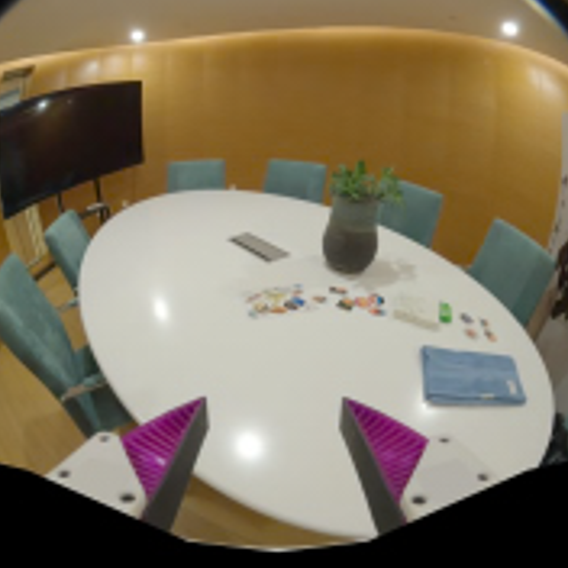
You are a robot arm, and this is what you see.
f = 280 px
(1) The surface at (488, 421): less than 0.33 m from camera? True or false?
Solution: False.
(2) How far do you reckon the folded light-blue towel @ (472, 375) is from the surface at (317, 62) (metres)?
Solution: 3.528 m
(3) What is the true 3D distance from the white oval table @ (208, 324) to the black screen @ (66, 143) (metres)?
Solution: ~2.560 m
(4) Compute the depth of the black screen @ (66, 143) in camera coordinates. Give it in metres.
Solution: The depth is 1.775 m.
(5) what's the real distance the surface at (246, 366) to the green plant @ (353, 227)
Give it in metres.
Solution: About 0.573 m, straight-line.
(6) how far between the surface at (488, 421) and the surface at (314, 146)
Give it in metres.
Solution: 3.342 m
